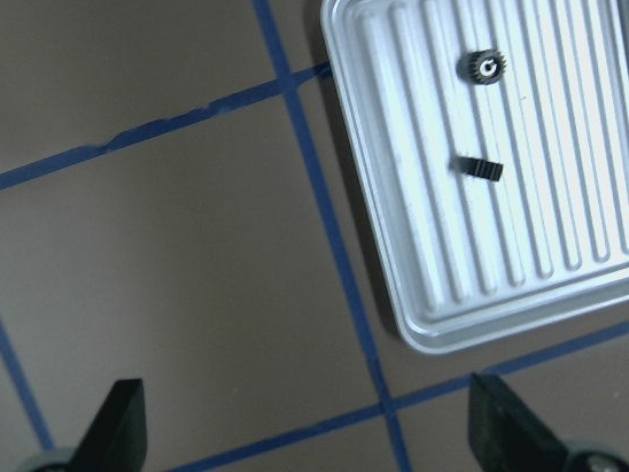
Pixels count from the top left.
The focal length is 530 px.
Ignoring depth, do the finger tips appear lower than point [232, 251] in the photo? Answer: Yes.
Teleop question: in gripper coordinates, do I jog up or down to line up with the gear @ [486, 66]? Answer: You'd move up.
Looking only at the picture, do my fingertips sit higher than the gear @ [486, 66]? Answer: No.
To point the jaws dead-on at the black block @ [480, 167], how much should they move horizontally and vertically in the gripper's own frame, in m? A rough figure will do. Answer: It's 0.13 m right and 0.06 m up.
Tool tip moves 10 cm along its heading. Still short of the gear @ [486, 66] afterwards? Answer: Yes
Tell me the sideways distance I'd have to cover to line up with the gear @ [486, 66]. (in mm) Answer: Roughly 130 mm right for the gear @ [486, 66].
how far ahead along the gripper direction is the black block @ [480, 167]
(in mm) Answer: 200 mm.
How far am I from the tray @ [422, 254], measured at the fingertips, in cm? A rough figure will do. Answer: About 23 cm.
